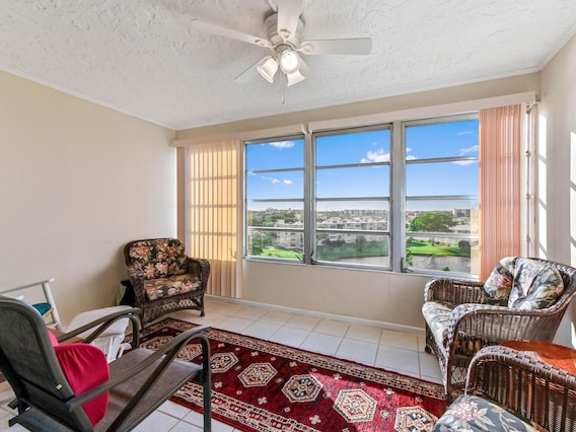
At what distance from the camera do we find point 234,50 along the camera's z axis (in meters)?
2.01

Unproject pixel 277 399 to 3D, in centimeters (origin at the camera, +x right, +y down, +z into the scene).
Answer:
(-7, 128, 171)

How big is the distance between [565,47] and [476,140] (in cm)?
83

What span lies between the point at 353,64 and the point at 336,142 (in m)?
0.95

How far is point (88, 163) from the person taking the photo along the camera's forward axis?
295 cm

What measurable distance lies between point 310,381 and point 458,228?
2032 mm

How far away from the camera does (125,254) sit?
316cm

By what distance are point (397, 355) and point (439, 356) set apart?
1.44ft

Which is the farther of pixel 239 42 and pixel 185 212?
pixel 185 212

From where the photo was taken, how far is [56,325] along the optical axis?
7.29 ft

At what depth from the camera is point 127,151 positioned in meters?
3.33

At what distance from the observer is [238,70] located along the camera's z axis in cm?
234

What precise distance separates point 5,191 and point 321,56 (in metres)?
3.09

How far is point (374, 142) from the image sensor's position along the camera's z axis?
2.78m

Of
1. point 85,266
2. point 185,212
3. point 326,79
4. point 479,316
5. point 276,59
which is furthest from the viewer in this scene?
point 185,212

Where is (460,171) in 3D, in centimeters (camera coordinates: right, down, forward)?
(179, -46, 240)

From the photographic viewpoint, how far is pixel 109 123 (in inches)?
123

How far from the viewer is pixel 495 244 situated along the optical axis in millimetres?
2165

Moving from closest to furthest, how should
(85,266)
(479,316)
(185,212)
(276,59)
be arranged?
1. (479,316)
2. (276,59)
3. (85,266)
4. (185,212)

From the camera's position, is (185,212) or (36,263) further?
(185,212)

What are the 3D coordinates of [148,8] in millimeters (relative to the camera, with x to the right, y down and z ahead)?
(-904, -1362, 1653)

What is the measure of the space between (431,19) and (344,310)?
9.13ft

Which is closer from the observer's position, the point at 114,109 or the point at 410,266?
the point at 410,266
